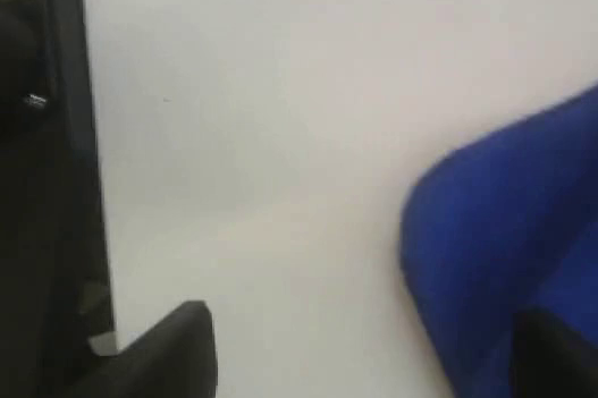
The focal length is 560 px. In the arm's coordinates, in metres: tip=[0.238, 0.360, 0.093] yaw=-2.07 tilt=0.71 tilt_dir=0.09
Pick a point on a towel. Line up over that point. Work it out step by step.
Towel: at (590, 211)
Where the gripper would land: (455, 338)
Offset right in the picture ≈ 0.045 m
Offset up in the picture ≈ 0.041 m
Picture right, in the arm's axes = (cos(yaw), sin(yaw)) = (cos(-2.07), sin(-2.07)) = (-0.479, -0.878)
Picture up, in the arm's axes = (-sin(yaw), cos(yaw)) = (0.878, -0.479)
Move = offset right · picture right + offset up · picture up = 0.045 · (-0.479, -0.878) + 0.041 · (0.878, -0.479) = (0.014, -0.059) m
Goal = tip + move = (0.238, 0.360) + (0.014, -0.059) = (0.252, 0.301) m
Length of the move = √(0.014² + (-0.059)²) = 0.061 m
Lined up before the move (within 0.02 m)? 0.061 ≥ 0.02, so no
